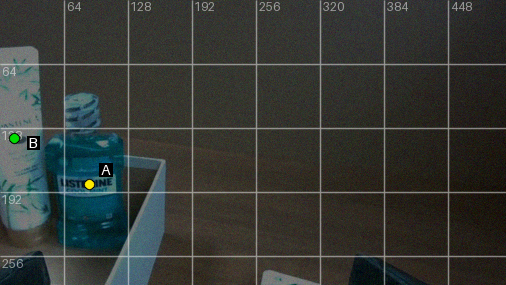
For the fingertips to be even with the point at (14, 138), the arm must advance 20.8 cm.
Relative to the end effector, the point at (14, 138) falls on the left.
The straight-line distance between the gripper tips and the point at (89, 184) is 25.5 cm.
